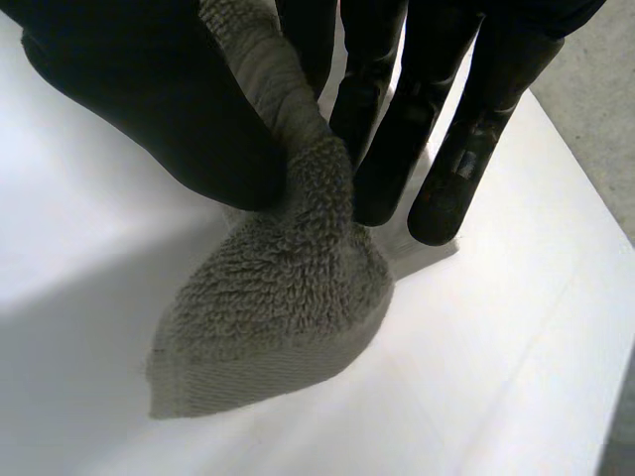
(1) So how far away from us is the spot at pixel (409, 132) in this picture? Use a full sentence.
Solution: Measured from the camera, the spot at pixel (409, 132) is 5.5 inches away.
(2) What is the direct line distance between the spot at pixel (418, 442) and the spot at pixel (409, 132)? Use a full sentence.
Solution: The spot at pixel (409, 132) lies at a distance from the spot at pixel (418, 442) of about 8.6 inches.
(3) Depth to the spot at pixel (111, 139), please. Use a full sentence.
Solution: The estimated depth of the spot at pixel (111, 139) from the camera is 9.5 inches.
(4) What's the range from the camera to the spot at pixel (573, 446)? Use a full sentence.
Solution: From the lens, the spot at pixel (573, 446) is about 13.9 inches away.
(5) How far is the spot at pixel (510, 262) located from the spot at pixel (372, 445)? Use a full sentence.
Solution: The real-world distance between the spot at pixel (510, 262) and the spot at pixel (372, 445) is approximately 9.9 inches.
(6) Estimate how far from the lens the spot at pixel (510, 262) is. Use a full sentence.
Solution: The spot at pixel (510, 262) lies at roughly 15.9 inches from the camera.
